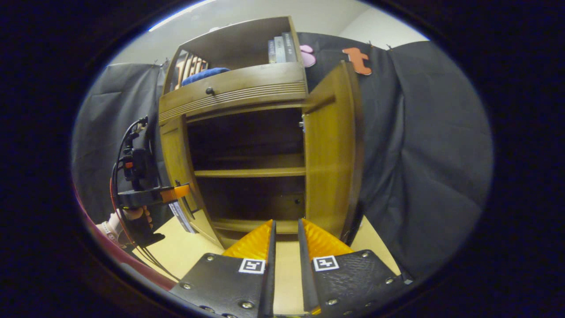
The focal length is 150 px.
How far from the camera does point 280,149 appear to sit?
68.0 cm

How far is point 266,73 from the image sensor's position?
0.315 m

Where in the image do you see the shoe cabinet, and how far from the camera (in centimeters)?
[234,95], 33.2 centimeters

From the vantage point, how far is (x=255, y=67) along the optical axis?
313 millimetres

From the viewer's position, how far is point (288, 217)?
55.6 centimetres

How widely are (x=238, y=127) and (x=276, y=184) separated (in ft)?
1.295

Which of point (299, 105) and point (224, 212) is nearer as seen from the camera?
point (299, 105)

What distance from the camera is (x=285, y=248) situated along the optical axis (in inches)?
17.74

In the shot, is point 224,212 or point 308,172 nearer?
point 308,172

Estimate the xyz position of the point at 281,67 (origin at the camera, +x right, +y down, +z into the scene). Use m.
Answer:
(-0.005, -0.300, 0.310)

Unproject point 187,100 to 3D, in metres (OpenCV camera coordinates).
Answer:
(-0.307, -0.229, 0.338)

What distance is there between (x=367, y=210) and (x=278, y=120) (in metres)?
0.952

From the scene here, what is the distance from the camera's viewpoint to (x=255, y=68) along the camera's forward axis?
1.029 feet

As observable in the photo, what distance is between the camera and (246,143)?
0.682 metres

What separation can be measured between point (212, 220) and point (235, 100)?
549mm

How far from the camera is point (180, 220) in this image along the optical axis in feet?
1.645

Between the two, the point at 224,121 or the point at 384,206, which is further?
the point at 384,206

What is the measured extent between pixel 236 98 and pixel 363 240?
74.4 cm
